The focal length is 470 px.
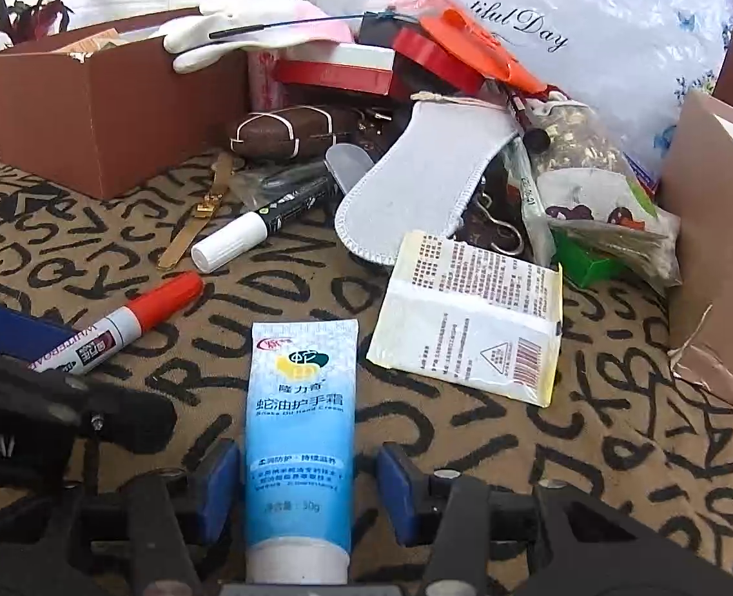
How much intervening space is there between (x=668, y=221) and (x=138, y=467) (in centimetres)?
32.7

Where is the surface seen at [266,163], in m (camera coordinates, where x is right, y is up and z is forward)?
(-0.070, 0.098, 0.333)

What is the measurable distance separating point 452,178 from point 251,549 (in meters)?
0.209

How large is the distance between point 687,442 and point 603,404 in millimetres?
52

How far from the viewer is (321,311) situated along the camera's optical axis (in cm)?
22.7

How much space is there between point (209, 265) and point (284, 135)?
0.417ft

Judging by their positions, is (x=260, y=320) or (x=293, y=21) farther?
(x=293, y=21)

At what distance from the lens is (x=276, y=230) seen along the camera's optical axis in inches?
10.79

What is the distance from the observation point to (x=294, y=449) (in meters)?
0.125

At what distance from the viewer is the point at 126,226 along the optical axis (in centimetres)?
27.5

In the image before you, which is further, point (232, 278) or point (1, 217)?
point (1, 217)

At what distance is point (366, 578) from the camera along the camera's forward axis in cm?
12.7

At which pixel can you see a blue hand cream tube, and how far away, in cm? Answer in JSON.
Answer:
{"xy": [301, 422], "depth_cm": 13.3}

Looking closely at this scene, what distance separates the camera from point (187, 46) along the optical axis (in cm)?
28.2

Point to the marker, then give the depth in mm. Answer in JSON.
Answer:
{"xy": [130, 325], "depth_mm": 190}

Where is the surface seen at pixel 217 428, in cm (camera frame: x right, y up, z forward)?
(-5.3, -4.7, 16.3)

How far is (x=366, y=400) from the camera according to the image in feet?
0.607

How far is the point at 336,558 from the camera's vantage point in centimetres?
10.5

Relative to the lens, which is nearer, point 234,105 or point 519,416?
point 519,416
